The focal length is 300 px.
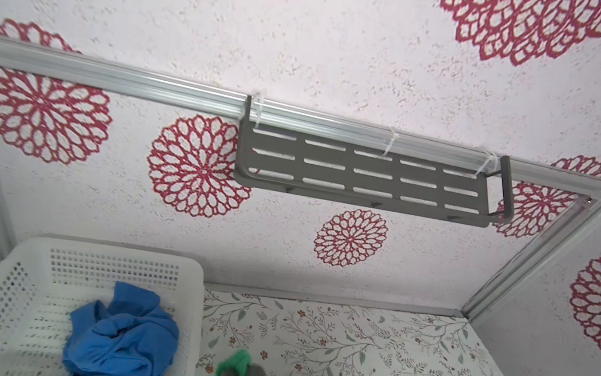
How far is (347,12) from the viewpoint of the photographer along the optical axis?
459mm

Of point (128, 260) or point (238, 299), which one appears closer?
point (128, 260)

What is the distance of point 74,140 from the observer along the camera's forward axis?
45.7 cm

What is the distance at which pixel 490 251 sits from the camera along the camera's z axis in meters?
0.83

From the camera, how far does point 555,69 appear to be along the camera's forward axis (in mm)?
583

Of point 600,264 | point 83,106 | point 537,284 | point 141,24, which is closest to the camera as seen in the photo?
point 141,24

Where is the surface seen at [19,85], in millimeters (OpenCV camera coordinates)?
(-426, -148, 396)

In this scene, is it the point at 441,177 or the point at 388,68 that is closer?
the point at 388,68

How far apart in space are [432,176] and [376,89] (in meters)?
0.18

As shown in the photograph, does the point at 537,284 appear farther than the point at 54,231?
Yes

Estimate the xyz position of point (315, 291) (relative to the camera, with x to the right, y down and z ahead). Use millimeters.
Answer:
(32, 259, 791)

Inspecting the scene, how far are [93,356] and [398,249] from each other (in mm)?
670

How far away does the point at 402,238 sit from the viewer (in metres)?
0.75

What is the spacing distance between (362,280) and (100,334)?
622mm

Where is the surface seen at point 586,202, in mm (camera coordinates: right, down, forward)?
(600, 36, 765)

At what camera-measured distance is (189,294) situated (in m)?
0.56

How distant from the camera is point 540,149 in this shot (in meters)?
0.68

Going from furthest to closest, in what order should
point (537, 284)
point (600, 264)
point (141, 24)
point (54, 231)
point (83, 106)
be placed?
point (537, 284), point (600, 264), point (54, 231), point (83, 106), point (141, 24)

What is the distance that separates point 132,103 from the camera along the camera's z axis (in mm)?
451

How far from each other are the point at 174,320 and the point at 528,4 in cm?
75.5

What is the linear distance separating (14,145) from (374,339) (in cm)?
82.7

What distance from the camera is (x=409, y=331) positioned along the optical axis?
2.587ft

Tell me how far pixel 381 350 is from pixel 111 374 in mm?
573
